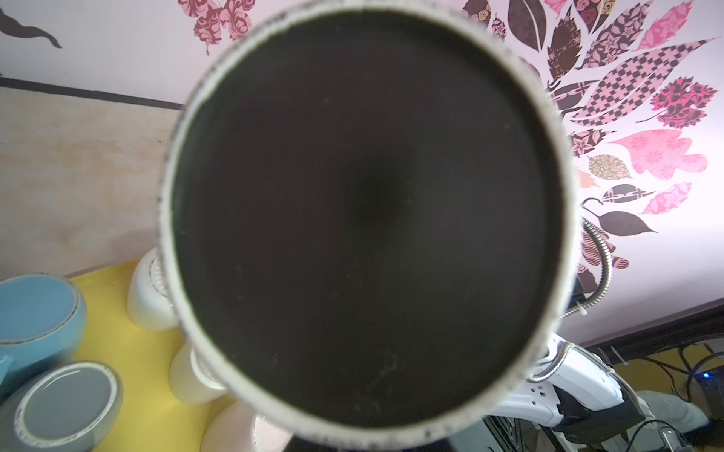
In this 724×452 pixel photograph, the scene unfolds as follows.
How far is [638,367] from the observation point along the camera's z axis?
21.99 inches

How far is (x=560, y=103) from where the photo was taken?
0.555 meters

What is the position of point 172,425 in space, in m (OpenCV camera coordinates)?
(-0.232, 0.235, 0.301)

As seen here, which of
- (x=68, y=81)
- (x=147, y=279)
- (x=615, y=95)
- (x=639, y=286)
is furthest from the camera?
(x=639, y=286)

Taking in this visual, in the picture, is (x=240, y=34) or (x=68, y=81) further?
(x=240, y=34)

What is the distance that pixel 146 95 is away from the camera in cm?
54.1

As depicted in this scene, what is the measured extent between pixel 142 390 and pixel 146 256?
0.148 meters

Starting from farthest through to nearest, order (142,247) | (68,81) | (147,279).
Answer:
(68,81)
(142,247)
(147,279)

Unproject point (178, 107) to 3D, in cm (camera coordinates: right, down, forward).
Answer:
(-44.0, -23.5, 58.9)

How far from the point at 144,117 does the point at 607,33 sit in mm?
936

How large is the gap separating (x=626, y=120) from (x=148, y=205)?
0.914 m

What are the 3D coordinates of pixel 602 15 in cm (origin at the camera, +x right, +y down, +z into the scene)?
(47.1, -37.3, 50.1)

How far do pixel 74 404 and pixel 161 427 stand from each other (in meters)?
0.133

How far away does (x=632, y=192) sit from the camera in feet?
1.750

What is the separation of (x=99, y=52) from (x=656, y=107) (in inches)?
41.23

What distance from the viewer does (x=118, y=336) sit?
0.308 m

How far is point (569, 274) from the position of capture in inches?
2.64

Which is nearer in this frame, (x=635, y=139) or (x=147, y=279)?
(x=147, y=279)

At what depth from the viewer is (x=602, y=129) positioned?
0.534m

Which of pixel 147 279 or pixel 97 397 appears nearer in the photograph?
pixel 97 397

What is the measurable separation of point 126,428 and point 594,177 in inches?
34.07

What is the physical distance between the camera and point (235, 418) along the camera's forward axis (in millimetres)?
293

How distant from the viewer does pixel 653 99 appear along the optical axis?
494 mm
